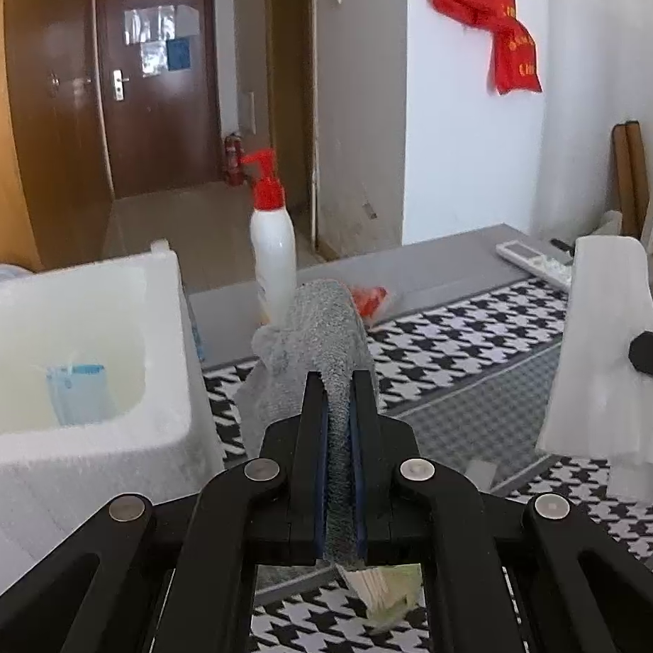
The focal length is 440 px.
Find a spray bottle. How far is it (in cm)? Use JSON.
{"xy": [271, 230], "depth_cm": 38.1}
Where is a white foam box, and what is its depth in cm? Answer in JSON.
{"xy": [8, 492], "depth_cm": 11.7}
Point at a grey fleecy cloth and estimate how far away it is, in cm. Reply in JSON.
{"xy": [323, 332], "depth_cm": 12.2}
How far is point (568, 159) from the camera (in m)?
1.82
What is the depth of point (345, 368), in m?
0.11
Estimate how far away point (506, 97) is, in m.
1.52
